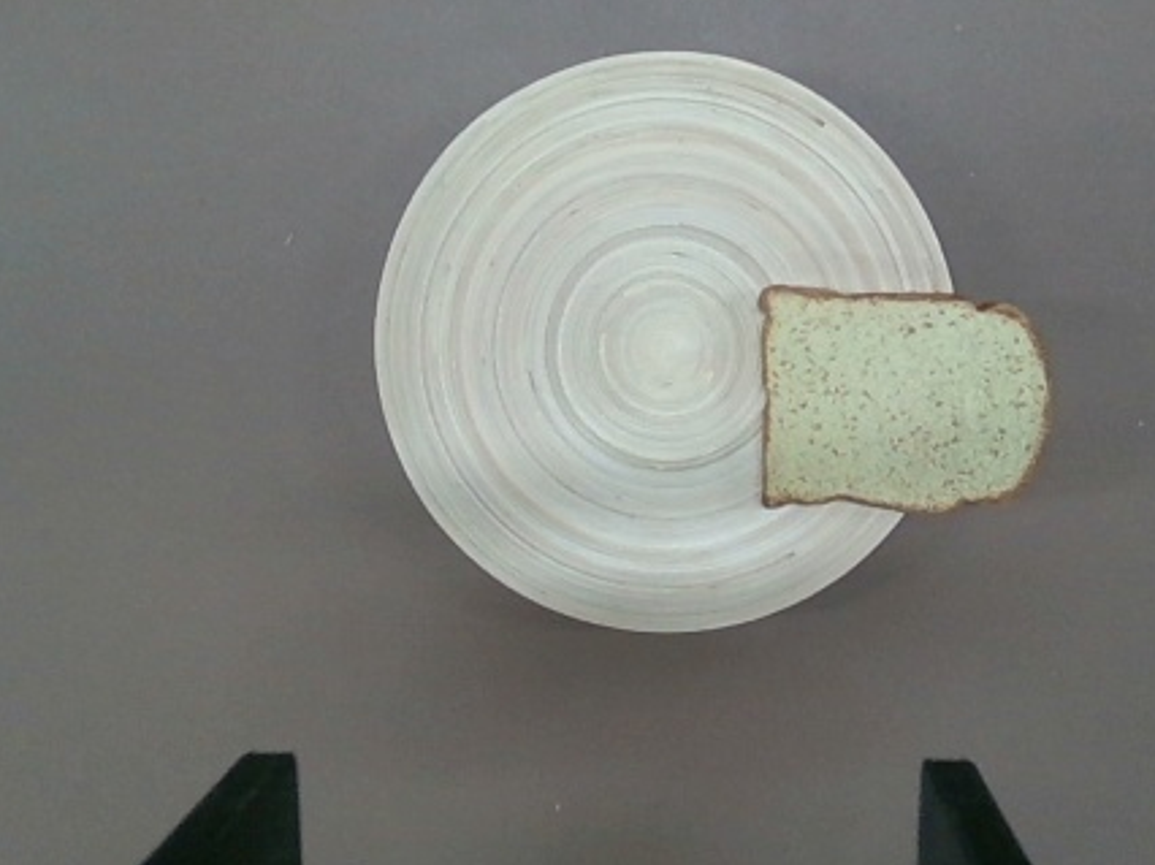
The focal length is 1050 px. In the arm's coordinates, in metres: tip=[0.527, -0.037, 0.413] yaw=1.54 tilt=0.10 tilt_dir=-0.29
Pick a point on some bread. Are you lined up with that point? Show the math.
Bread: pixel (901, 402)
Spot straight below the gripper: (680, 364)
Offset right in the picture ≈ 0.110 m
Offset up in the picture ≈ -0.014 m
Picture right, in the arm's axes = (cos(yaw), sin(yaw)) = (cos(1.54), sin(1.54)) = (0.031, 1.000)
Picture up, in the arm's axes = (-sin(yaw), cos(yaw)) = (-1.000, 0.031)
Move = offset right · picture right + offset up · picture up = 0.110 · (0.031, 1.000) + (-0.014) · (-1.000, 0.031) = (0.017, 0.110) m
Goal = tip + move = (0.527, -0.037) + (0.017, 0.110) = (0.544, 0.073) m
Distance to move = √(0.017² + 0.110²) = 0.111 m
Lined up (within 0.02 m)? 0.111 ≥ 0.02, so no
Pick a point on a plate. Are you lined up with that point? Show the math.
Plate: pixel (589, 345)
Spot straight below the gripper: (680, 364)
Offset right in the picture ≈ -0.047 m
Offset up in the picture ≈ 0.012 m
Picture right, in the arm's axes = (cos(yaw), sin(yaw)) = (cos(1.54), sin(1.54)) = (0.031, 1.000)
Picture up, in the arm's axes = (-sin(yaw), cos(yaw)) = (-1.000, 0.031)
Move = offset right · picture right + offset up · picture up = -0.047 · (0.031, 1.000) + 0.012 · (-1.000, 0.031) = (-0.013, -0.047) m
Goal = tip + move = (0.527, -0.037) + (-0.013, -0.047) = (0.514, -0.084) m
Distance to move = √((-0.013)² + (-0.047)²) = 0.049 m
Lined up (within 0.02 m)? 0.049 ≥ 0.02, so no
